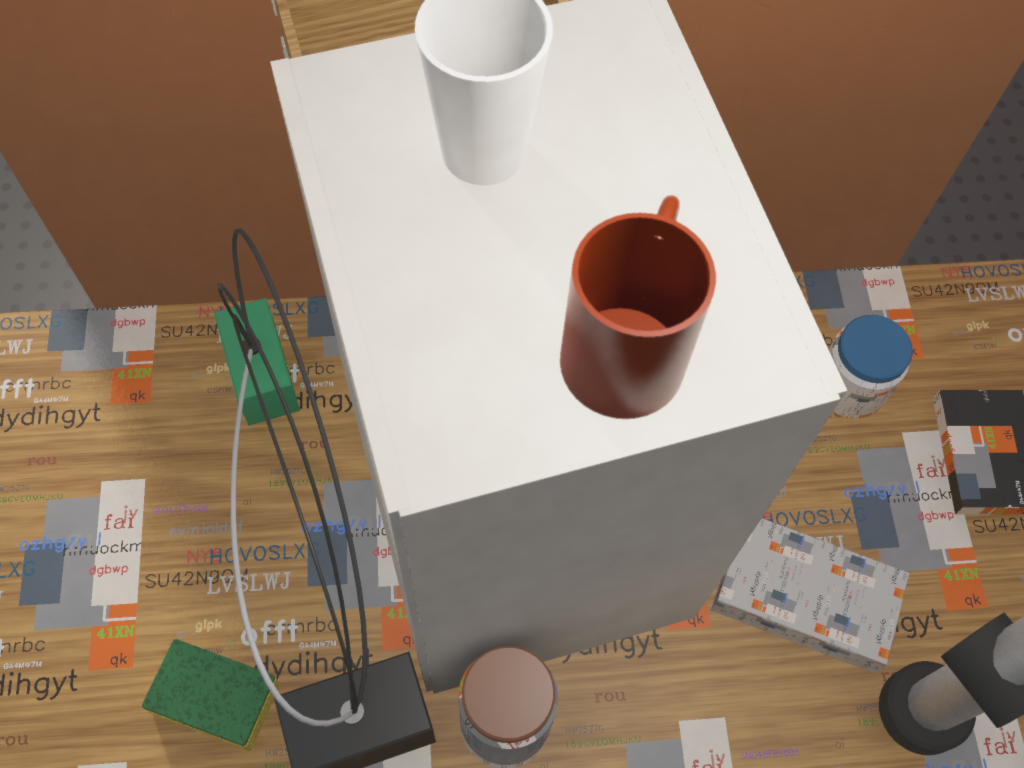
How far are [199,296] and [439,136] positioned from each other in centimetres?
98.6

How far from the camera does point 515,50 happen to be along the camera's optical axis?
2.197 feet

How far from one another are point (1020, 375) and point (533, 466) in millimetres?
786

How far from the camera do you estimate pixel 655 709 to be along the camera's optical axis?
3.451ft

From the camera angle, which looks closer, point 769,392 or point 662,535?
point 769,392

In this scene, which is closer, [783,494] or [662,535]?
[662,535]

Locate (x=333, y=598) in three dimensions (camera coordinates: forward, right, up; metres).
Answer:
(1.089, -0.169, -0.203)

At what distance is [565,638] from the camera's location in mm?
1005

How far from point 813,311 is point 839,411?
12.4 cm

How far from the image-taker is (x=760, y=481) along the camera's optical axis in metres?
0.750

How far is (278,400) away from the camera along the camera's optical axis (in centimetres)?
113.5

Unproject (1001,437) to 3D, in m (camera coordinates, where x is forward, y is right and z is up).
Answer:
(1.155, 0.491, -0.054)

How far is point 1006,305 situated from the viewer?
124.8 centimetres

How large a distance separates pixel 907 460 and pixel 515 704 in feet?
1.654

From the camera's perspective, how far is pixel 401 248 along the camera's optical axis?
685 mm

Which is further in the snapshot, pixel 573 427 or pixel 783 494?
pixel 783 494

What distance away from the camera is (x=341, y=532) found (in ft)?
3.666

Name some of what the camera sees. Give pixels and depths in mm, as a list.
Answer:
- cup [483, 106]: 626 mm
- jar [870, 363]: 1106 mm
